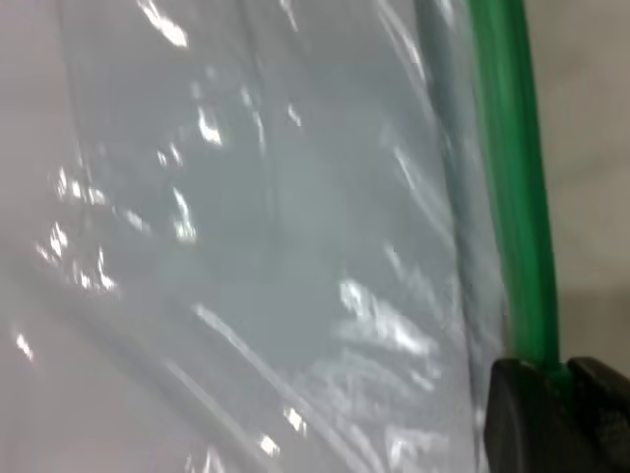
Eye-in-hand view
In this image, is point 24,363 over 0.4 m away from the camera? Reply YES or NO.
NO.
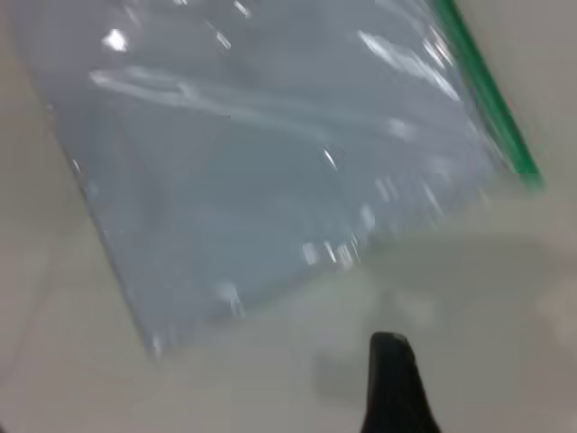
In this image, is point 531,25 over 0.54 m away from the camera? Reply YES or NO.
NO.
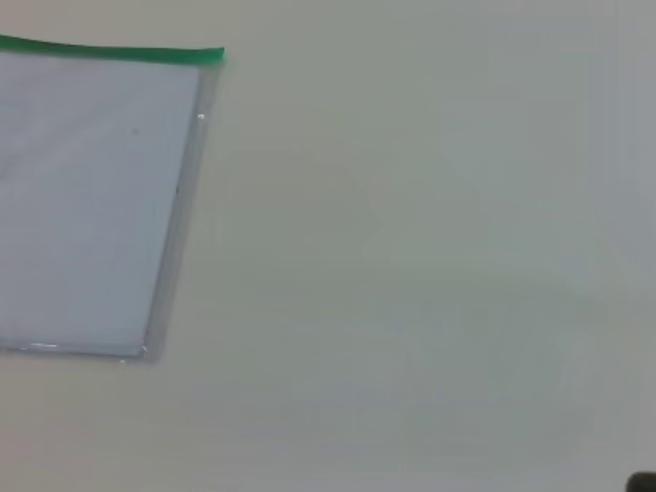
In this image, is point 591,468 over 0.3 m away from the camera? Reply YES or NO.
YES.
